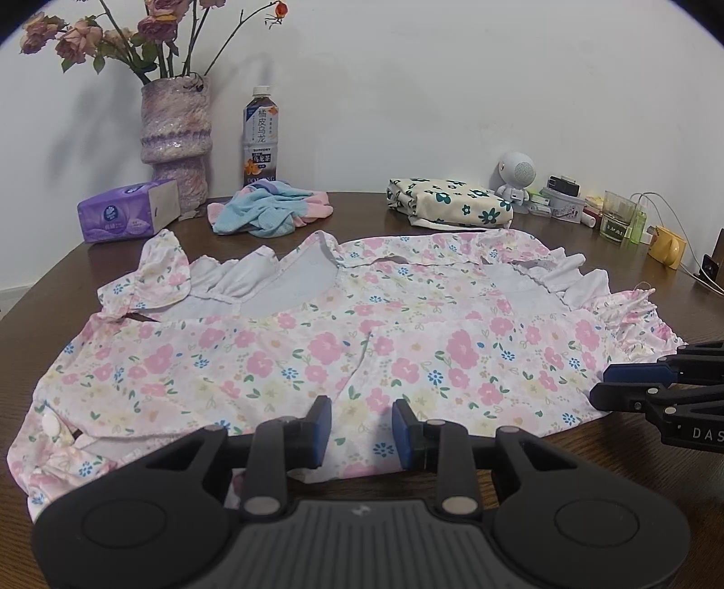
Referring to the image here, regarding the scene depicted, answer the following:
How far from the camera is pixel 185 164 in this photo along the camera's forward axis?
0.46 metres

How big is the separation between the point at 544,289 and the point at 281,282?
0.850ft

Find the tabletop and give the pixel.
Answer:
[588,453]

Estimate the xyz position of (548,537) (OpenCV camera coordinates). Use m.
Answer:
(0.034, 0.038, 0.045)

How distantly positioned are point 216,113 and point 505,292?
59.6cm

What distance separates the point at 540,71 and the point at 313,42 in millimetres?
513

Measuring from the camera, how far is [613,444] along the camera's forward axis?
15.7 cm

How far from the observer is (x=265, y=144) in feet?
1.65

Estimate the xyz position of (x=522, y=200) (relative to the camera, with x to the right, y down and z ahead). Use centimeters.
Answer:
(35.6, -28.2, 65.0)

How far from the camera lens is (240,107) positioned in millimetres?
508

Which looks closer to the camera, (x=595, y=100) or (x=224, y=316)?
(x=224, y=316)

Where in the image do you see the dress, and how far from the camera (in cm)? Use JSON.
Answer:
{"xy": [362, 345], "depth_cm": 22.2}

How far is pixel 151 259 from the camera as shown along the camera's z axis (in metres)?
0.25

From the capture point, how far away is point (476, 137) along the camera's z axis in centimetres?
61.8

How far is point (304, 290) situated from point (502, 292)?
0.18 meters

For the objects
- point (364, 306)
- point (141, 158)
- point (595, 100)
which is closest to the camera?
point (364, 306)

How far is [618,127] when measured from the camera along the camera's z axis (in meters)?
0.61

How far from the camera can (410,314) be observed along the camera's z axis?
25.1cm

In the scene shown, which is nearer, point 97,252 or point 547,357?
point 547,357
